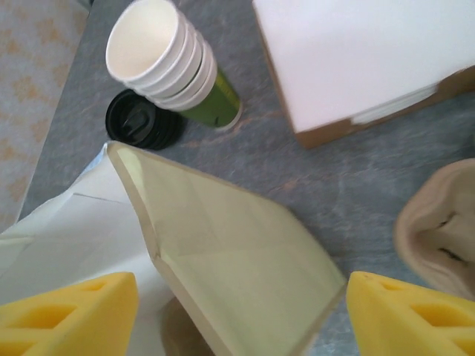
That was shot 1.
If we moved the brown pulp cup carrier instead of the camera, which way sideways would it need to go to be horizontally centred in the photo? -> left
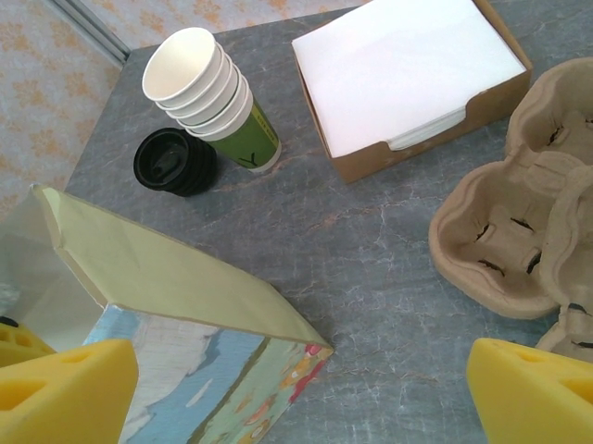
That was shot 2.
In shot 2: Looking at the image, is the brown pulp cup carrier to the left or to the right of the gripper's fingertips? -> right
